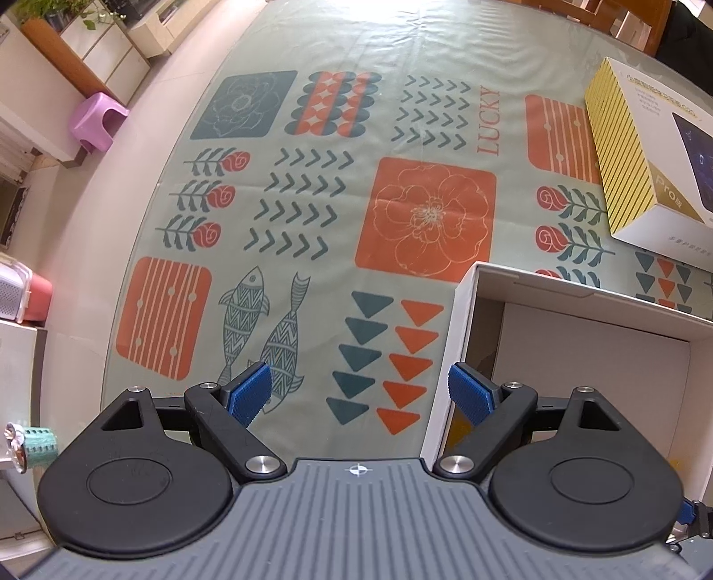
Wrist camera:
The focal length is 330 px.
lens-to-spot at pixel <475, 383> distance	0.113 meters.
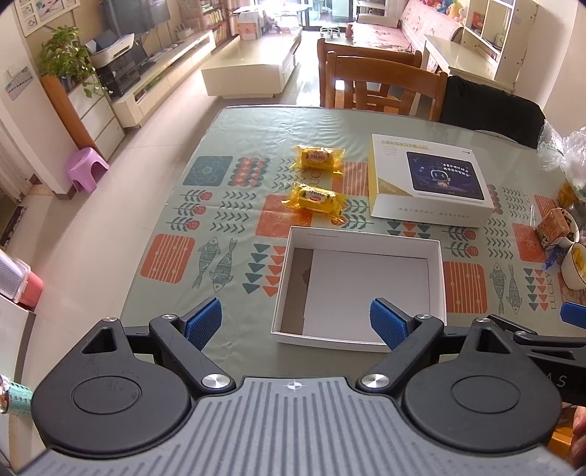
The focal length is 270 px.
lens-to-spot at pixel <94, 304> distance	1.256 meters.
